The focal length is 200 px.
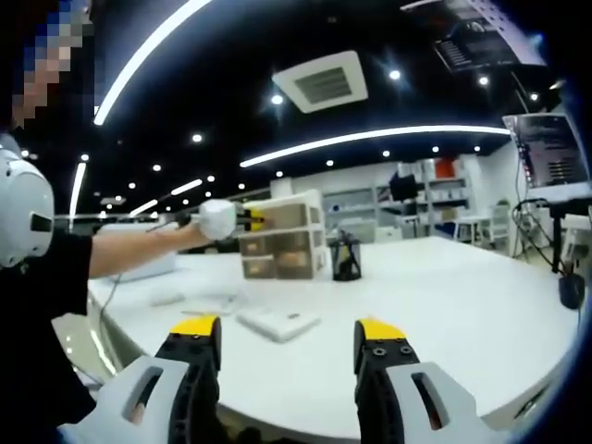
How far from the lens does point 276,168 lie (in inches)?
211.28

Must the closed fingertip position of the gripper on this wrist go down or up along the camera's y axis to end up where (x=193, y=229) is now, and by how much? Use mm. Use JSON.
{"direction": "up", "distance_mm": 54}

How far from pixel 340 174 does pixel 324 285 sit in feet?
17.677

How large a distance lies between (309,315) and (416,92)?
11.146 ft

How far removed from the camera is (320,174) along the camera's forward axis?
18.512ft

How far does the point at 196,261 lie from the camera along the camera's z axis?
48.73 inches

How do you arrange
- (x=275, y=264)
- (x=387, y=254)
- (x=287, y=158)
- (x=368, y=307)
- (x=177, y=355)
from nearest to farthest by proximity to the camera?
1. (x=177, y=355)
2. (x=368, y=307)
3. (x=275, y=264)
4. (x=387, y=254)
5. (x=287, y=158)

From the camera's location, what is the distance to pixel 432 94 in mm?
1913

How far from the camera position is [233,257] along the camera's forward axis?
1.279 metres

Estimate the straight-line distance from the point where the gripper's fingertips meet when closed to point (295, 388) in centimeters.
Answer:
9.1

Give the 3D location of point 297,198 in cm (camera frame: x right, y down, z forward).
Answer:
(1.6, -8.0, 50.4)

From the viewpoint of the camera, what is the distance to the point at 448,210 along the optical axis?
3807 mm

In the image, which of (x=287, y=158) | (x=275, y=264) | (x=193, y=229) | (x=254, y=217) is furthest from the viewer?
(x=287, y=158)

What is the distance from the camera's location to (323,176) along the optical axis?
18.421 ft

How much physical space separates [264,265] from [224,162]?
441.2 centimetres

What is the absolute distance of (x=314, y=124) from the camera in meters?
3.169

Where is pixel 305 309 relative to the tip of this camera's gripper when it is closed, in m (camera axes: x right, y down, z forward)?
(0.015, 0.088, 0.202)

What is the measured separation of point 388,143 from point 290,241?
4701 millimetres

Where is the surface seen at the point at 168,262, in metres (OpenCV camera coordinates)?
(-0.607, 0.163, 0.826)

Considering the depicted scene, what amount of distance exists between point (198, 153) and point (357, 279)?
165.86 inches

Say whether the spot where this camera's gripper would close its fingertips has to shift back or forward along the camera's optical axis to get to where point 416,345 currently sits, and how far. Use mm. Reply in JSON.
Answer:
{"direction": "forward", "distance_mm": 31}

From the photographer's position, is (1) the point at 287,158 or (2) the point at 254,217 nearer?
(2) the point at 254,217

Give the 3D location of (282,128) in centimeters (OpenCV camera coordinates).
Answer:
(-15.7, -183.9, 321.8)

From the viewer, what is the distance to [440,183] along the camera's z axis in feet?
12.678

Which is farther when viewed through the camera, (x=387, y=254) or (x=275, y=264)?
(x=387, y=254)

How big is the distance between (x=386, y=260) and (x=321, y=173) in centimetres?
533.2

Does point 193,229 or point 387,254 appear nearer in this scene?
point 193,229
